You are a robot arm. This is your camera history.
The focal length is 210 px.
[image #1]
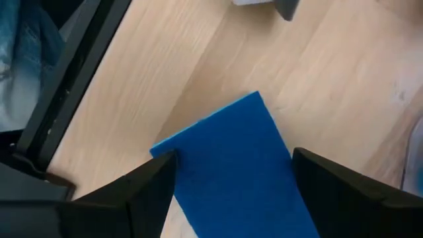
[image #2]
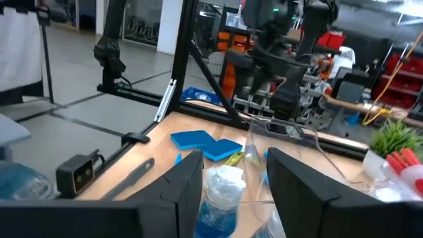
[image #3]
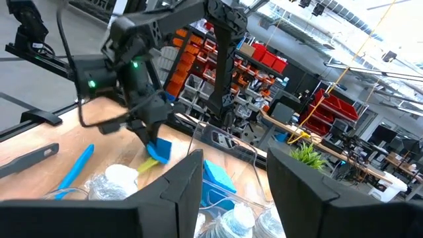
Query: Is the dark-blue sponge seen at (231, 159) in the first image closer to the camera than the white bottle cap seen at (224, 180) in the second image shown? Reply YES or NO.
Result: YES.
